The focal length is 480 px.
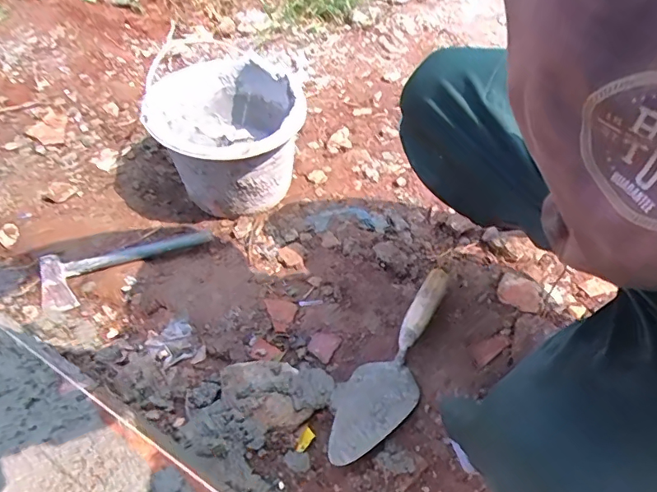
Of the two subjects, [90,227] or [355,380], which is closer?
[355,380]

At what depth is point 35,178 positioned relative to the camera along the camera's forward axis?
929 millimetres

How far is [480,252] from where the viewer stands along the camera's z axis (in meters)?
0.811

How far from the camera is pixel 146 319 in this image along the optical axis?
0.759m

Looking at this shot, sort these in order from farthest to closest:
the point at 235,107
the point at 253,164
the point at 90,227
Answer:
the point at 235,107, the point at 90,227, the point at 253,164

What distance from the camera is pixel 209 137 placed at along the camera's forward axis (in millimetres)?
941

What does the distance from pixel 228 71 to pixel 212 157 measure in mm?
266

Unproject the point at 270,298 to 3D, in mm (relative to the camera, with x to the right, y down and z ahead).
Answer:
(-89, 80, 742)

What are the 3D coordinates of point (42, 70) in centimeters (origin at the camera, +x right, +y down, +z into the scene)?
(-66.1, -40.6, 111.9)

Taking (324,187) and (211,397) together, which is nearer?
(211,397)

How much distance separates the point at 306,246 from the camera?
0.814m

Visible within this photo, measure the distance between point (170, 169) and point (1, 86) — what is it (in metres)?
0.483

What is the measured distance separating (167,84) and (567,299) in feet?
2.468

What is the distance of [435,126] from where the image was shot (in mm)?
576

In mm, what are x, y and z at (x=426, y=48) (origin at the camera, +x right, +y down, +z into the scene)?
(250, -505, 1240)

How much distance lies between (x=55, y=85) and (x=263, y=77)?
22.30 inches

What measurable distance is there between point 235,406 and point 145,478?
0.214 meters

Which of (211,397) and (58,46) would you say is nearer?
(211,397)

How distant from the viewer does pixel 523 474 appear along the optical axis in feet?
0.866

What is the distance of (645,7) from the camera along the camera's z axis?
0.599ft

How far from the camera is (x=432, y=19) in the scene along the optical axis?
52.14 inches

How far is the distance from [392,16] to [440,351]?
1011 millimetres

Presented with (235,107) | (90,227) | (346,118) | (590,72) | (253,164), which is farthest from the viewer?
(346,118)
